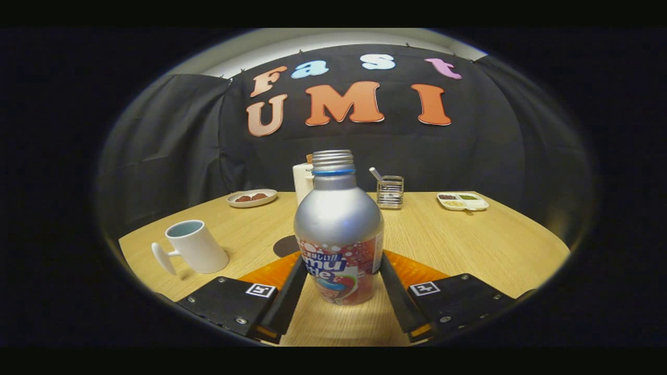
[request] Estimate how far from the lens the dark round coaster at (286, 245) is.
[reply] About 11.9 inches from the camera.
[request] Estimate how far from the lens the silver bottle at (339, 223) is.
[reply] About 4.0 inches from the camera.
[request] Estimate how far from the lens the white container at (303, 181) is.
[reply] About 18.6 inches from the camera.
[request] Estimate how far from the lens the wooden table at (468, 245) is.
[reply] About 9.3 inches from the camera.
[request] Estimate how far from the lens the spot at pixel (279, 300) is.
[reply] About 2.8 inches from the camera.
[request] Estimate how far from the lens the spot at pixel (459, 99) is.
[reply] About 22.1 inches from the camera.
